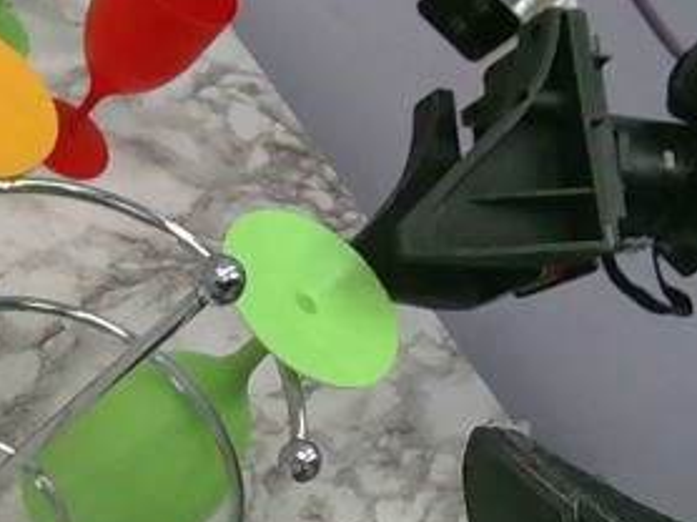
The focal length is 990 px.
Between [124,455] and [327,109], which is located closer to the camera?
[124,455]

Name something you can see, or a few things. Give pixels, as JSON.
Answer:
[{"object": "rack", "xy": [81, 400]}]

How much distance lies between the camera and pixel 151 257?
0.695 m

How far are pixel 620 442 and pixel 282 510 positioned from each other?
0.378 meters

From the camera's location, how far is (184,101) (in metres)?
0.831

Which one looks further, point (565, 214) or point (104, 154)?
point (104, 154)

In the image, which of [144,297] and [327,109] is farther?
[327,109]

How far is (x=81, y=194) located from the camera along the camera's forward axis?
32.7 centimetres

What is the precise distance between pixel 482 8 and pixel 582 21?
6.0cm

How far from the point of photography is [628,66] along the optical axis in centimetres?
82.5

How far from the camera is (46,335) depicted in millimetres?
592

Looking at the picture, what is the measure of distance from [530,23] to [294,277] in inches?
5.91

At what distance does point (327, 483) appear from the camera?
683mm

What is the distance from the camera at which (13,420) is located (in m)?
0.541

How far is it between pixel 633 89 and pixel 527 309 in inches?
8.26

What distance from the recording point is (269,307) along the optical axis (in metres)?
0.332

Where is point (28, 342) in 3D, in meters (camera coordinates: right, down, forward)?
(-0.195, 0.049, 0.579)

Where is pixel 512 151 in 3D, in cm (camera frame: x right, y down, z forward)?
(6.0, -4.0, 38.0)
